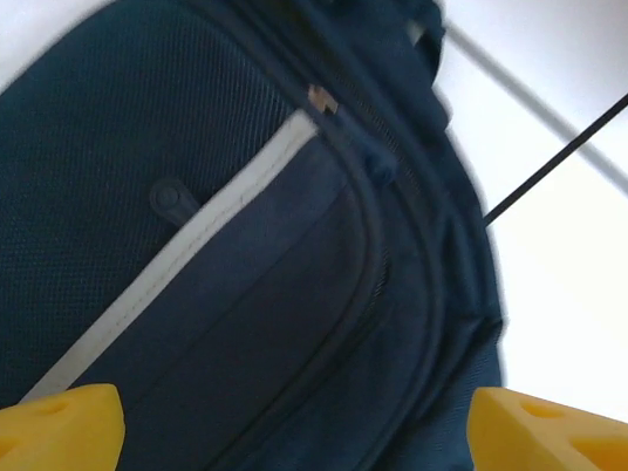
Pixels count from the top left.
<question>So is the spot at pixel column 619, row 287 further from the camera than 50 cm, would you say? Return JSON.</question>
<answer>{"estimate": false}</answer>
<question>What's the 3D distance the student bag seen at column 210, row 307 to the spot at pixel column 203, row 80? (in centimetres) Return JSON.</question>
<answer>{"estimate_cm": 7.5}</answer>
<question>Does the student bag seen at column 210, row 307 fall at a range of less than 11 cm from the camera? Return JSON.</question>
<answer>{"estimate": false}</answer>
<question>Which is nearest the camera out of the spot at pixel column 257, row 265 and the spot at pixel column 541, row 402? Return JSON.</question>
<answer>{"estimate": "spot at pixel column 541, row 402"}</answer>
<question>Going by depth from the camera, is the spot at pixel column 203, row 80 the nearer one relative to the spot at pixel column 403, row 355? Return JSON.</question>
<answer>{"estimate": false}</answer>
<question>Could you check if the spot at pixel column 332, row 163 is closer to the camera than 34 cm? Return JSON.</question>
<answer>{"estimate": true}</answer>
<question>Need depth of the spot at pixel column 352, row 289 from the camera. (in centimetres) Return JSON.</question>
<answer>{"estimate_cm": 13.4}</answer>
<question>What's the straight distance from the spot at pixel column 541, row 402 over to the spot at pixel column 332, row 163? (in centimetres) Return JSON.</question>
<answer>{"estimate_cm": 8.3}</answer>
